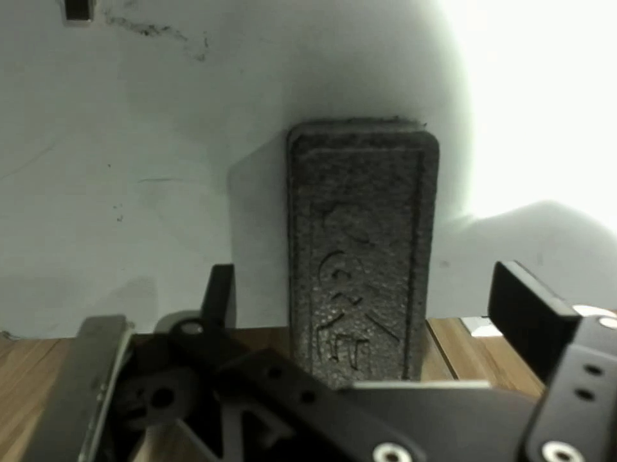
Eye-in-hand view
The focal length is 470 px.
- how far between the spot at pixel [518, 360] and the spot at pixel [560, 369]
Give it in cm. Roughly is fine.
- Straight line: 64 centimetres.
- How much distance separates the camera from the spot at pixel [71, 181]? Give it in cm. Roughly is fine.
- Approximately 19 centimetres.
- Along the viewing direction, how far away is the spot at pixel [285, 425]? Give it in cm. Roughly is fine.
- It's roughly 8 centimetres from the lens.
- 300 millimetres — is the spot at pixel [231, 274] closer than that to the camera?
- yes
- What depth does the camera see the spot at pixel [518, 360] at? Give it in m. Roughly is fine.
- The spot at pixel [518, 360] sits about 0.67 metres away.
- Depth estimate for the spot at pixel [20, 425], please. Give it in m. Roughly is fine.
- That's 0.58 metres.
